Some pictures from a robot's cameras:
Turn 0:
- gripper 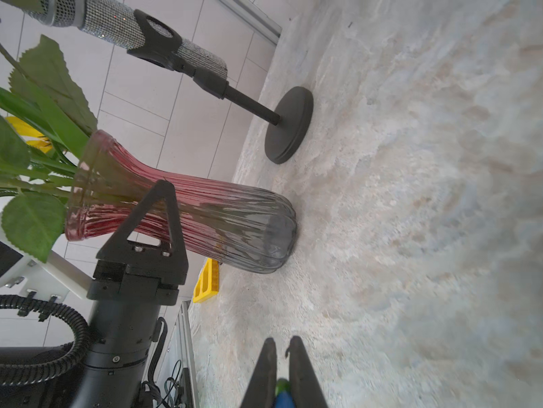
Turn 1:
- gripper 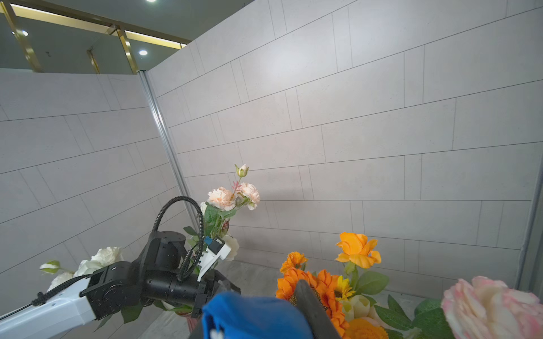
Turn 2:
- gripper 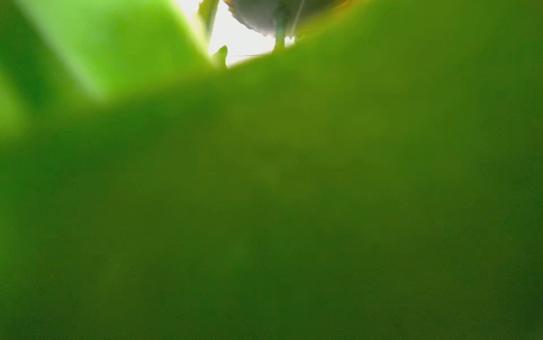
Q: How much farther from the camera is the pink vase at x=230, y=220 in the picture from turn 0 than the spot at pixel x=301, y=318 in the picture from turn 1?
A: 0.182 m.
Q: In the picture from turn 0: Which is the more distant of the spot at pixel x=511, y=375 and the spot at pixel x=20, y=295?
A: The spot at pixel x=20, y=295.
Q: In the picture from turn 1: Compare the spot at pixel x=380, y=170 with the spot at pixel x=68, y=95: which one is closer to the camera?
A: The spot at pixel x=380, y=170.
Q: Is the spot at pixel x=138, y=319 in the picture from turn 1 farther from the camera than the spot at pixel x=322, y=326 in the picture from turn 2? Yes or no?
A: Yes.
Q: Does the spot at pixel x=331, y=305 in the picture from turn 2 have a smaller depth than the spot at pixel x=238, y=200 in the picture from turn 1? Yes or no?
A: Yes.
